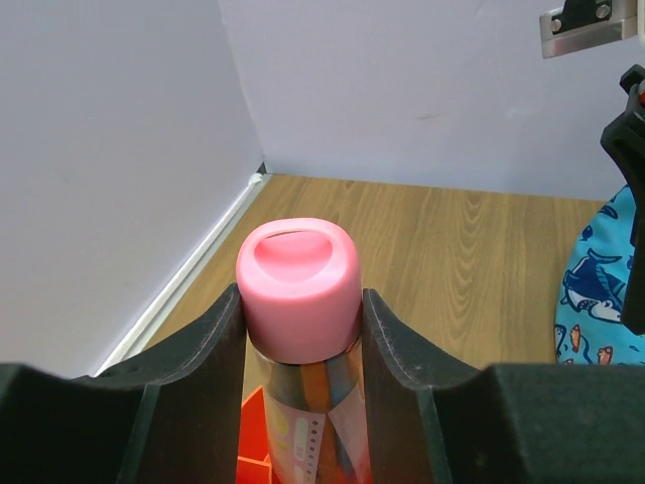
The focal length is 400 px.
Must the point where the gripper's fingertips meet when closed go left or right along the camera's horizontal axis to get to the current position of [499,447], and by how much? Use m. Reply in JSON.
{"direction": "right", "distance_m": 0.023}

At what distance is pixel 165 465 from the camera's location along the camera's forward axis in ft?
0.223

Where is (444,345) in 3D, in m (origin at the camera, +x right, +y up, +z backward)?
(0.107, -0.088, -0.353)

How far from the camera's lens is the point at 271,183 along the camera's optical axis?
0.592 m

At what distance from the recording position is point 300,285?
0.120 m

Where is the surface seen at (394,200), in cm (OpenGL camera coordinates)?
(9.0, 6.1, -51.4)

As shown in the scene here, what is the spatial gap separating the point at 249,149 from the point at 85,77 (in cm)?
27.5

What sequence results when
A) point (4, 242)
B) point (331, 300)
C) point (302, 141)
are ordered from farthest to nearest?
point (302, 141)
point (4, 242)
point (331, 300)

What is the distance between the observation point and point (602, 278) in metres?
0.329

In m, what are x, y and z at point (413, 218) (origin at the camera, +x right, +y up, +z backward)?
(0.108, 0.035, -0.483)

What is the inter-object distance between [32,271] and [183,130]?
22.9cm

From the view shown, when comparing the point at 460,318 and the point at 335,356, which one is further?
the point at 460,318

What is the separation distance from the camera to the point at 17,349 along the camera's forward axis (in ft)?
1.073

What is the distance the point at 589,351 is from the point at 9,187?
468mm

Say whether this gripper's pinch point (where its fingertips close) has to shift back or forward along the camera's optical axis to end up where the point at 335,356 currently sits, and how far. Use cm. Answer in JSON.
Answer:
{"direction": "back", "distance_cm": 1.9}

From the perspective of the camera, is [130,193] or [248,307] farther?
[130,193]

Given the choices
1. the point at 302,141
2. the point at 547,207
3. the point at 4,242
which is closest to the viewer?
the point at 4,242

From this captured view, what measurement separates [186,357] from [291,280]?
46 mm

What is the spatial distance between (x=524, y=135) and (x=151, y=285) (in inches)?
19.13

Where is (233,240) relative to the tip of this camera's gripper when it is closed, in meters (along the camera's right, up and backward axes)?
(-0.112, 0.027, -0.359)

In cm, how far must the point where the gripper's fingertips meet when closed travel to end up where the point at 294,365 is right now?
2.8

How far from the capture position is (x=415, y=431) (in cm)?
5.6

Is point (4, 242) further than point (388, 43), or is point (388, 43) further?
point (388, 43)

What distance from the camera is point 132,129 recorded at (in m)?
0.405

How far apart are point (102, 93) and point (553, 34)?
37.0 cm

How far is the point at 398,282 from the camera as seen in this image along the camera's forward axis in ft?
1.359

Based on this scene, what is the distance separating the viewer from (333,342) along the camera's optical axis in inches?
4.99
